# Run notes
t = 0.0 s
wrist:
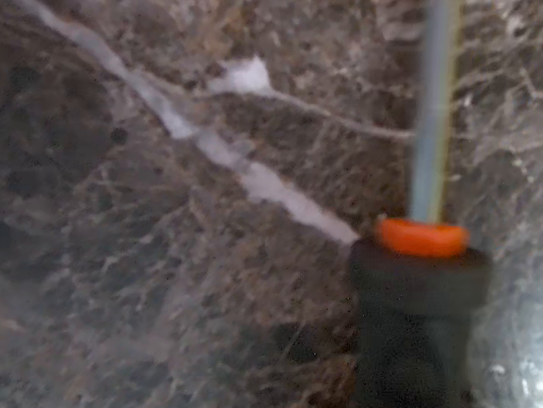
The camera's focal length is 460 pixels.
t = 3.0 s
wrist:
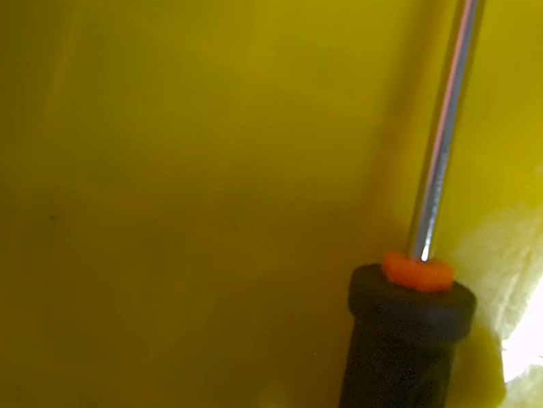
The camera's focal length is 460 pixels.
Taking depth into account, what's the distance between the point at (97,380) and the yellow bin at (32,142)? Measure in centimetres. 4.6
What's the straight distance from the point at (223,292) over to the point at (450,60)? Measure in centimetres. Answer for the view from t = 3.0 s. 6.4
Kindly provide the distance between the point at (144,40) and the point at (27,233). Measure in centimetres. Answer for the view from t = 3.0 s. 4.2
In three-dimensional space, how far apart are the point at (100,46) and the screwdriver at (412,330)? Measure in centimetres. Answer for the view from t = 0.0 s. 7.5
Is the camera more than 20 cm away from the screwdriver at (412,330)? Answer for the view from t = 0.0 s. Nope
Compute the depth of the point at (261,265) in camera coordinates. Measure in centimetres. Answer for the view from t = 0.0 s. 9.6
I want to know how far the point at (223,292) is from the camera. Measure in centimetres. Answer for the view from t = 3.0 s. 10.2
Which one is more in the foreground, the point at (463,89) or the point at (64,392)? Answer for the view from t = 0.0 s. point at (463,89)
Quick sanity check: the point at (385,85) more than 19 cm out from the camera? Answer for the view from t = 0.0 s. Nope
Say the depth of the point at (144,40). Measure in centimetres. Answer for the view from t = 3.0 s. 9.6
